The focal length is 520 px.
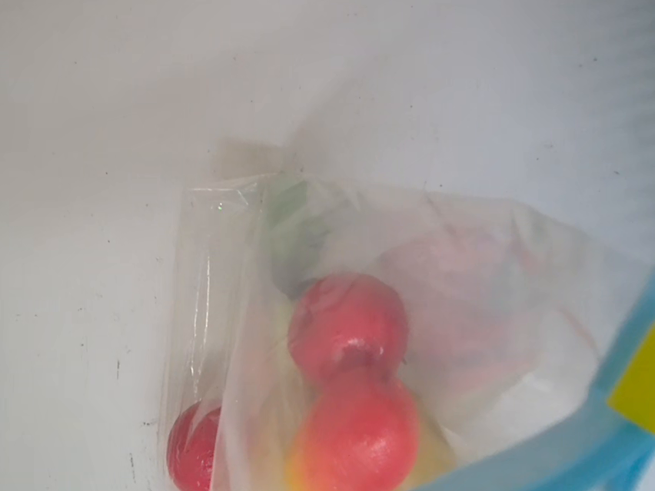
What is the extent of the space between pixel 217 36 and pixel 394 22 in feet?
0.404

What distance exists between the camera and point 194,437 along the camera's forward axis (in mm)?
317

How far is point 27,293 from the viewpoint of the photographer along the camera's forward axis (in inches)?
15.16

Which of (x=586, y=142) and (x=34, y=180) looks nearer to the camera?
(x=586, y=142)

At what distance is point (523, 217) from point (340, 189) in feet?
0.351

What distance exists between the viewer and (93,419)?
0.355 metres

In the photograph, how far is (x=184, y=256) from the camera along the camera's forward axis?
1.173 ft

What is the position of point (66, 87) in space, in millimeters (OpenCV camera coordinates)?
(-212, -118, 406)

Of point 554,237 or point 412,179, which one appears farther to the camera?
point 412,179

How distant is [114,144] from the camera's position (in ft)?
1.268

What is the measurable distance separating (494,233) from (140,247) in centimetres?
23.8

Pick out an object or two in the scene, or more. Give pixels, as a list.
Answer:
- zip-top bag [396, 273]

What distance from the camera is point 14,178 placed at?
1.329 feet

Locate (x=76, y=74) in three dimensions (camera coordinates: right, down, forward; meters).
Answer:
(-0.203, -0.127, 0.406)

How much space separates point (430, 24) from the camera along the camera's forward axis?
345 millimetres

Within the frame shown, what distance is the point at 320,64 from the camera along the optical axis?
1.174 ft

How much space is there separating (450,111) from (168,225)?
19.8 cm

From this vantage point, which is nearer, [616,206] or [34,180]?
[616,206]
